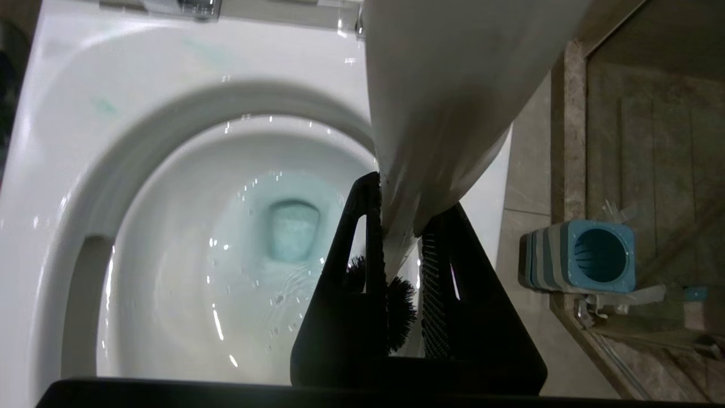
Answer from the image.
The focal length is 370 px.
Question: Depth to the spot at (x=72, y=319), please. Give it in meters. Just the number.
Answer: 0.283

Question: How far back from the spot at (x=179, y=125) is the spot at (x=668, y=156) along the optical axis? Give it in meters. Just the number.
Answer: 0.412

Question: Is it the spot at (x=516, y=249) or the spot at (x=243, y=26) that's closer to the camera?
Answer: spot at (x=243, y=26)

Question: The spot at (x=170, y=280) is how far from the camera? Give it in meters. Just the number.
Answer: 0.376

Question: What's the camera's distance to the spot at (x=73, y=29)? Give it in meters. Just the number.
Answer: 0.299

